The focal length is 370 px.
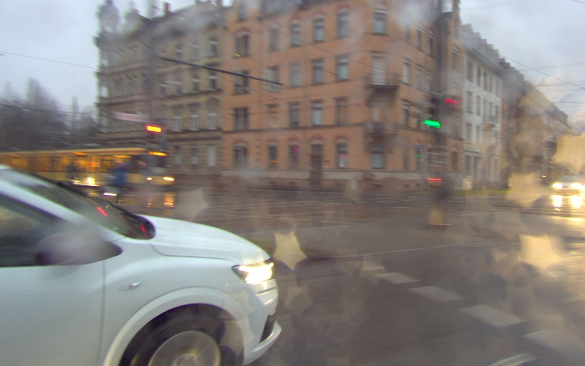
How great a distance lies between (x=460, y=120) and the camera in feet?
130

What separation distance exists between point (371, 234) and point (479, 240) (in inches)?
86.5

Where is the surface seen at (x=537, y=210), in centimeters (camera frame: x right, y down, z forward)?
(916, 100, 1331)

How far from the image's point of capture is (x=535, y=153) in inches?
2615

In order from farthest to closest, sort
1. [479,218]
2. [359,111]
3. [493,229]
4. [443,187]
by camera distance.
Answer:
[359,111], [479,218], [443,187], [493,229]

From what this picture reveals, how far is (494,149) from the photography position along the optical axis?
163 feet

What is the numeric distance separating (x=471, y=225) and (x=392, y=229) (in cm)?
209

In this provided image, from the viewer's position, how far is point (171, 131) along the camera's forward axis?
4183 cm

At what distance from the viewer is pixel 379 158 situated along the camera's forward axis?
97.3 ft

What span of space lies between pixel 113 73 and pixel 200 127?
17420mm

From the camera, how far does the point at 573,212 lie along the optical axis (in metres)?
12.9

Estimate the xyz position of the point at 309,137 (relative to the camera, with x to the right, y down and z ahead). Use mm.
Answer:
(1523, -3720, 31793)

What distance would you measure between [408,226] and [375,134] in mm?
21210

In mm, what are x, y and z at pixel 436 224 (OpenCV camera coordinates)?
(3541, 992, 8954)

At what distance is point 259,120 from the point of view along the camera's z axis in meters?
34.8

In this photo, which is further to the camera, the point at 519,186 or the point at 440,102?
the point at 519,186

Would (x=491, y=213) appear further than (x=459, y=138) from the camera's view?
No

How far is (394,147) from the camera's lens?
1161 inches

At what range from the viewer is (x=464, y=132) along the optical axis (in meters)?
41.6

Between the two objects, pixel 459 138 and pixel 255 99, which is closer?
pixel 255 99

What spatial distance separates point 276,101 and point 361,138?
895cm

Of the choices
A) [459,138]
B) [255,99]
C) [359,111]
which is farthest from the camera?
[459,138]

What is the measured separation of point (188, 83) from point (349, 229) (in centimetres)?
3604
